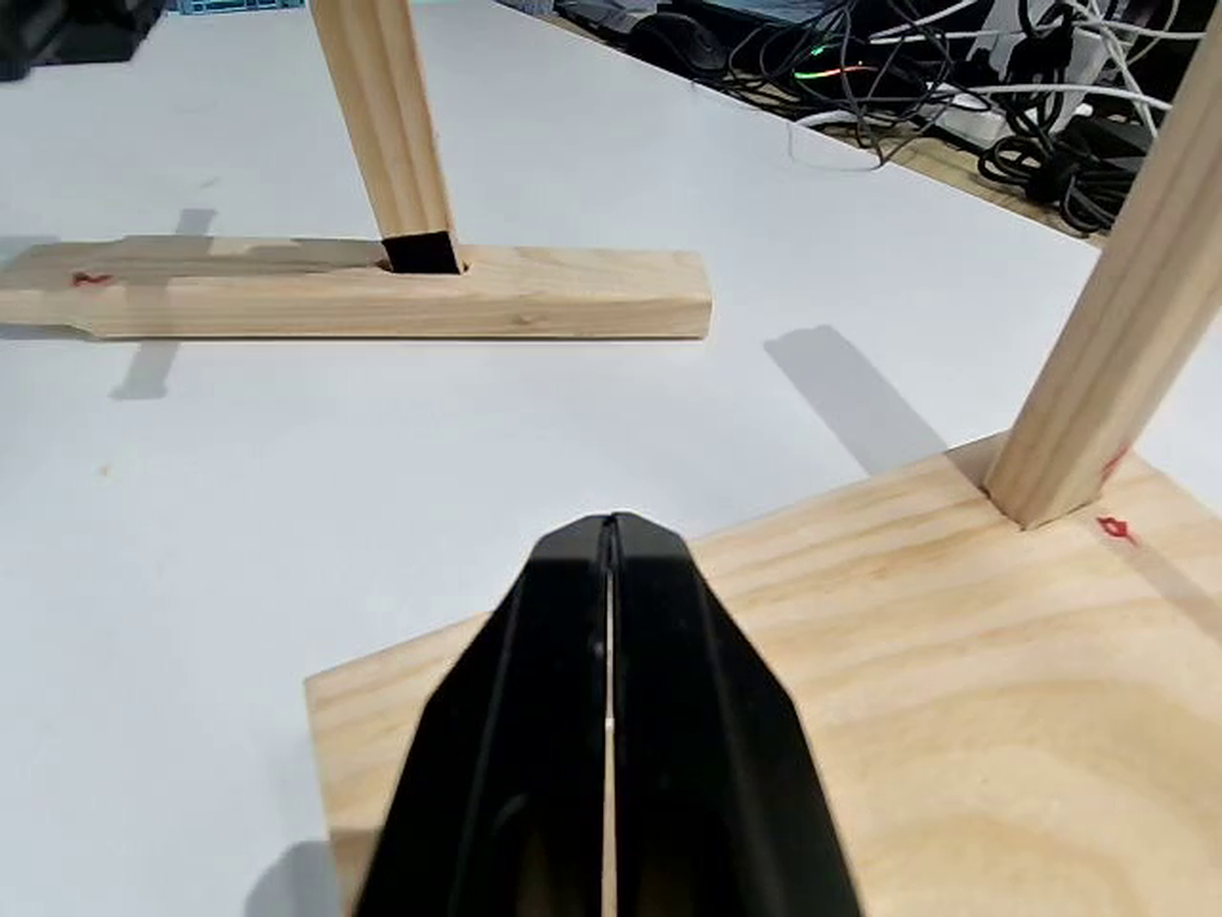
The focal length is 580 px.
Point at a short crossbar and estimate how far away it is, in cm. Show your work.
Position in the image: (380, 115)
Opposite edges: (352, 144), (432, 127)
Span in the image = √((432 - 352)² + (144 - 127)²) = 82 px
Real span ≈ 2.7 cm
Depth = focal length · real span / span in the image = 580 · 2.7 / 82 = 19.1 cm
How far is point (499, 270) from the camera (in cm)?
22.7
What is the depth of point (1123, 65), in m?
0.480
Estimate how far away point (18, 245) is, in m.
0.238
